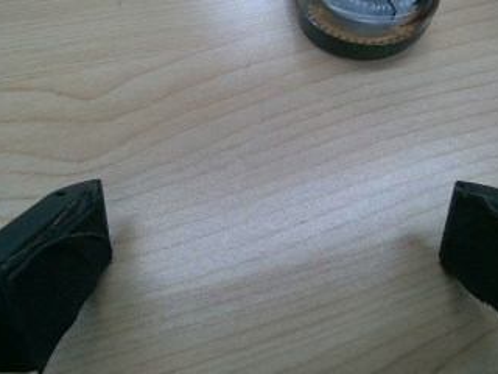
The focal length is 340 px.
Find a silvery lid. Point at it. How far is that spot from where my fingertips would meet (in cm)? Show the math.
Where the fingertips would meet: at (269, 193), depth ~ 11.2 cm
Silvery lid: at (368, 24), depth ~ 11.6 cm
Forward = object depth - fingertip depth = 11.6 - 11.2 = 0.4 cm
Right of the fingertips ~ 3.4 cm
Down from the fingertips ~ -5.8 cm
Straight-line distance = sqrt(forward**2 + right**2 + down**2) = sqrt(0.4**2 + 3.4**2 + (-5.8)**2) = 6.7 cm
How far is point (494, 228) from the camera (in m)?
0.068
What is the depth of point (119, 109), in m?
0.117
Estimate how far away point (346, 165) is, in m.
0.107
